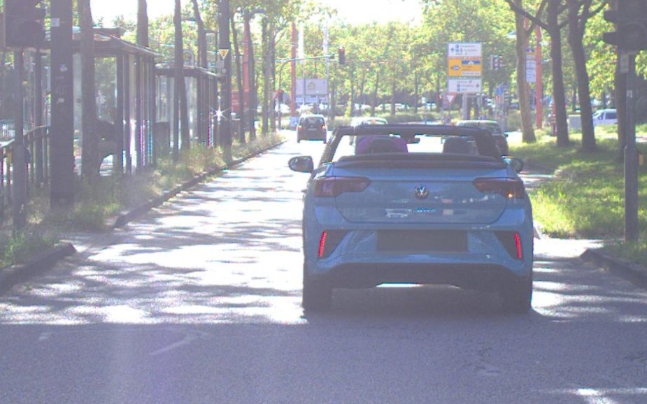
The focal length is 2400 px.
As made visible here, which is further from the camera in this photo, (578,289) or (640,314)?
(578,289)

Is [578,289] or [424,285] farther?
[578,289]

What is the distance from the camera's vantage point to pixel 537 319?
58.2 ft

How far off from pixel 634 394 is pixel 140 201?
22190 mm

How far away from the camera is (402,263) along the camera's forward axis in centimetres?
1735

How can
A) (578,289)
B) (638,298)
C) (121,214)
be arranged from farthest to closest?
(121,214)
(578,289)
(638,298)

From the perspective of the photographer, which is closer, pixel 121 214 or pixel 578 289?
pixel 578 289

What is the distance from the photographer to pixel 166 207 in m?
36.1

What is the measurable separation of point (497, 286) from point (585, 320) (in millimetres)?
777

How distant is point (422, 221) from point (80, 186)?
16.8 m

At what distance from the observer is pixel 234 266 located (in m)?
23.8

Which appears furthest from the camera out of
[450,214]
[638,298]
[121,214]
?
[121,214]

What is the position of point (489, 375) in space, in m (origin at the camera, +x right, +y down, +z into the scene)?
(0.95, 0.99, 13.81)

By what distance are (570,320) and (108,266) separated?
6.93 metres

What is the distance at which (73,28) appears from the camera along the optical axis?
110 ft

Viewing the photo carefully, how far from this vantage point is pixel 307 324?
17.4 m

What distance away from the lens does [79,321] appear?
17333 mm

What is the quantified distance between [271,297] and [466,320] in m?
2.64

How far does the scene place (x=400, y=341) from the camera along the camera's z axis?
1596 centimetres

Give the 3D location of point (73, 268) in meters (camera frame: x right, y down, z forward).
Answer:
(-2.43, 0.64, 23.26)

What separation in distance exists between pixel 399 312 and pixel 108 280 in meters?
3.96

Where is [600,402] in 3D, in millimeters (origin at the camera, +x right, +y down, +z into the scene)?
(1459, 1051, 12683)

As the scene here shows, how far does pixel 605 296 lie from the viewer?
20.4 meters
